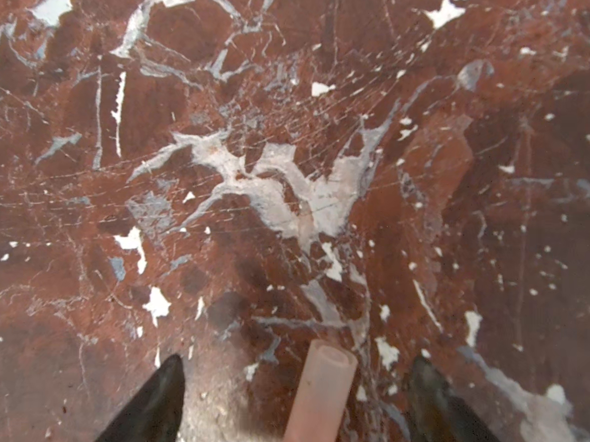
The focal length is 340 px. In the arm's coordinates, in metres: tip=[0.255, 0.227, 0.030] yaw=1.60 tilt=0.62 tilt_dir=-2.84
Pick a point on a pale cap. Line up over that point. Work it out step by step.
Pale cap: at (317, 400)
Going straight down, the gripper lands at: (299, 345)
Gap right in the picture ≈ 0.006 m
Gap up in the picture ≈ -0.016 m
Picture right, in the arm's axes = (cos(yaw), sin(yaw)) = (cos(1.60), sin(1.60)) = (-0.029, 1.000)
Picture up, in the arm's axes = (-sin(yaw), cos(yaw)) = (-1.000, -0.029)
Move = gap right × picture right + gap up × picture up = 0.006 × (-0.029, 1.000) + (-0.016) × (-1.000, -0.029) = (0.016, 0.006) m
Target = tip + move = (0.255, 0.227) + (0.016, 0.006) = (0.271, 0.233) m
Length of the move = √(0.016² + 0.006²) = 0.017 m
Lined up already (within 0.02 m)? 0.017 < 0.02, so yes
